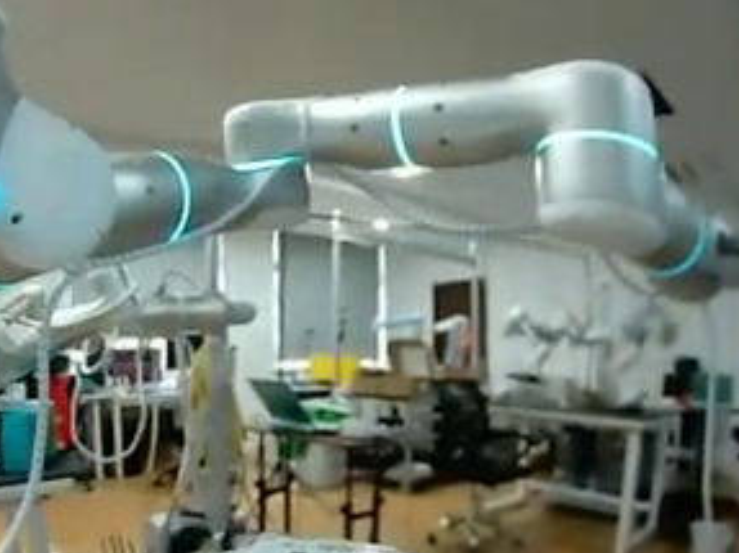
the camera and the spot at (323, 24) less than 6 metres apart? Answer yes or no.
yes
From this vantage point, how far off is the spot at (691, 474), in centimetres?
321.0 centimetres or so.
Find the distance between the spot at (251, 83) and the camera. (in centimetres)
Close to 309.2 centimetres.
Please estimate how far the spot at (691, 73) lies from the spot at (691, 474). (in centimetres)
I get 264.5 centimetres.
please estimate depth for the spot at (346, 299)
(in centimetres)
Roughly 512.8 centimetres.
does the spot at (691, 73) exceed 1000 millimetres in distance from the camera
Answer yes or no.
yes
